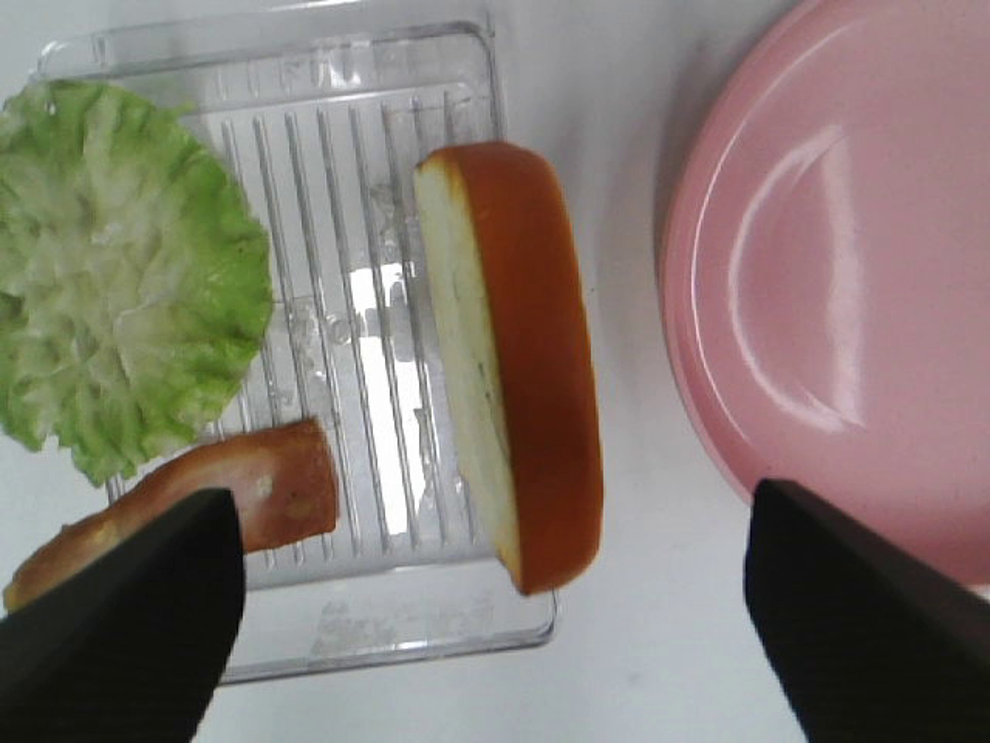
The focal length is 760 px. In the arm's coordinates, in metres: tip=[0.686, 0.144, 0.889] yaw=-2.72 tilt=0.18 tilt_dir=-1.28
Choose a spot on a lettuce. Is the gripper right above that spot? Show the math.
Lettuce: pixel (116, 341)
Where the gripper would land: (486, 481)
Offset right in the picture ≈ -0.110 m
Offset up in the picture ≈ 0.007 m
Picture right, in the arm's axes = (cos(yaw), sin(yaw)) = (cos(-2.72), sin(-2.72)) = (-0.912, -0.409)
Picture up, in the arm's axes = (-sin(yaw), cos(yaw)) = (0.409, -0.912)
Move = offset right · picture right + offset up · picture up = -0.110 · (-0.912, -0.409) + 0.007 · (0.409, -0.912) = (0.103, 0.039) m
New position = tip + move = (0.686, 0.144) + (0.103, 0.039) = (0.789, 0.183) m
Length of the move = √(0.103² + 0.039²) = 0.110 m
Lined up (within 0.02 m)? 0.110 ≥ 0.02, so no
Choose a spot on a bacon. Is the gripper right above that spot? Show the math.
Bacon: pixel (249, 493)
Where the gripper would land: (486, 481)
Offset right in the picture ≈ -0.080 m
Offset up in the picture ≈ -0.055 m
Picture right, in the arm's axes = (cos(yaw), sin(yaw)) = (cos(-2.72), sin(-2.72)) = (-0.912, -0.409)
Picture up, in the arm's axes = (-sin(yaw), cos(yaw)) = (0.409, -0.912)
Move = offset right · picture right + offset up · picture up = -0.080 · (-0.912, -0.409) + (-0.055) · (0.409, -0.912) = (0.050, 0.083) m
New position = tip + move = (0.686, 0.144) + (0.050, 0.083) = (0.736, 0.227) m
Length of the move = √(0.050² + 0.083²) = 0.097 m
Lined up (within 0.02 m)? 0.097 ≥ 0.02, so no
